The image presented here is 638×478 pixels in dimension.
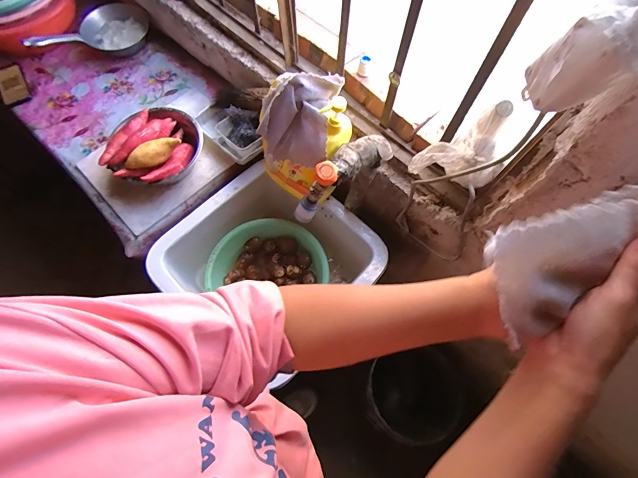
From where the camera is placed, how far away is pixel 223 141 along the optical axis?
910 mm

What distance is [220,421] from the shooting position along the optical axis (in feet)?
0.869

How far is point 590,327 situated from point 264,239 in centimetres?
78.7

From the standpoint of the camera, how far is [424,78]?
2.254ft

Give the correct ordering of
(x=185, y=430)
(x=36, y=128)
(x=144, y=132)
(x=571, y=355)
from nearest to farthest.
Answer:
1. (x=185, y=430)
2. (x=571, y=355)
3. (x=144, y=132)
4. (x=36, y=128)

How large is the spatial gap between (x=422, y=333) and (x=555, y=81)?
28.1 centimetres

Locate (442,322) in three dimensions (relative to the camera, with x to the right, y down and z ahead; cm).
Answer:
(11.3, 7.6, 31.2)

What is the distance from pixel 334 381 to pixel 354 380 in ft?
0.282

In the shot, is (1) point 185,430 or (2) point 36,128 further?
(2) point 36,128

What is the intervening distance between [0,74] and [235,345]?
1279mm

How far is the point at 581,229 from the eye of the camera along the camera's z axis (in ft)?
0.874

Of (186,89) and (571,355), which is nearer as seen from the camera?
(571,355)

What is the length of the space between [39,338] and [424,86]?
72.6 cm

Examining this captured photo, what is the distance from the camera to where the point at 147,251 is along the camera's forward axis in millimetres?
826

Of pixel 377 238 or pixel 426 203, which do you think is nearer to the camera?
pixel 426 203

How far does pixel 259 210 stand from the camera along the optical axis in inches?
39.23

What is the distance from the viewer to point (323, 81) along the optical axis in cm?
63.4

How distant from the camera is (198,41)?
0.985 metres

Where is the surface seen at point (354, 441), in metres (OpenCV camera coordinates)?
(0.146, 0.835, 1.412)

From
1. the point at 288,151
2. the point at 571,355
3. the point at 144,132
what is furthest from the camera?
the point at 144,132

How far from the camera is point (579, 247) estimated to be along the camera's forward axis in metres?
0.272

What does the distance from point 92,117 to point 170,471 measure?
1103 millimetres

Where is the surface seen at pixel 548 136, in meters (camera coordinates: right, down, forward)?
(0.308, -0.138, 0.459)
